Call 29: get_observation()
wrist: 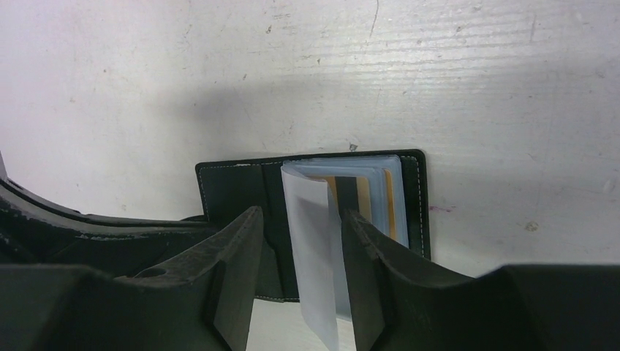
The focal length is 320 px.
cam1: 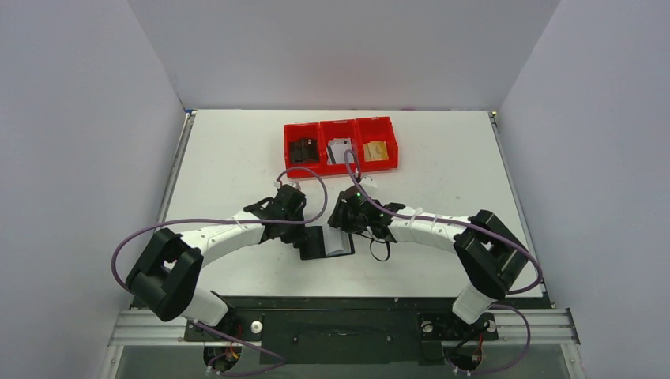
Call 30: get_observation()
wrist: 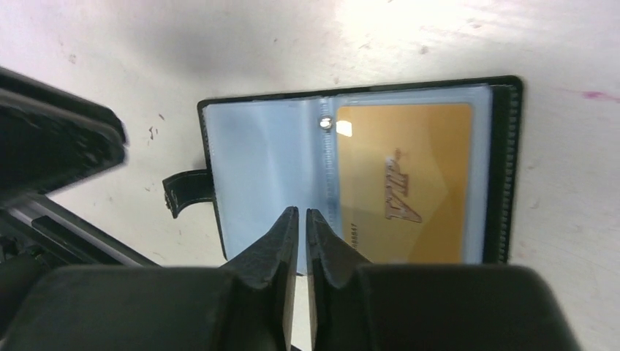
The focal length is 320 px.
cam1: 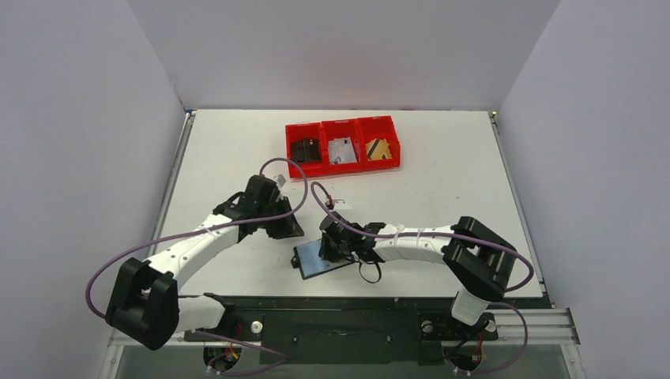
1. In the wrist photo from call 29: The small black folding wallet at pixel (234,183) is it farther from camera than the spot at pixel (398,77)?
yes
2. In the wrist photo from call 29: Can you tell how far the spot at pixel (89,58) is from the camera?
28.7 centimetres from the camera.
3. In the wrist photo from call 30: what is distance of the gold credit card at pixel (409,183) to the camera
It's 13.6 centimetres away.
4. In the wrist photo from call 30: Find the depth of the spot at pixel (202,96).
I'd say 18.4 centimetres.
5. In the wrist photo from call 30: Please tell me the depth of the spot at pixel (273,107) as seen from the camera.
Maybe 15.9 centimetres.
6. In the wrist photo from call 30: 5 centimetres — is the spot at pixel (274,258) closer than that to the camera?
no
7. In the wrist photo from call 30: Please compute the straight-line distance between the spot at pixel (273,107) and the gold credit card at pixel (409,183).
They're about 7.5 centimetres apart.
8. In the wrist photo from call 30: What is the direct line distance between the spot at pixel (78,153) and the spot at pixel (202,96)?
About 10.2 centimetres, straight-line.
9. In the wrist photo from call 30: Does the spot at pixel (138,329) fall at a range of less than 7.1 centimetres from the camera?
yes
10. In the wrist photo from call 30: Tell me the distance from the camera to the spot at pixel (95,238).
I'd estimate 27.6 centimetres.
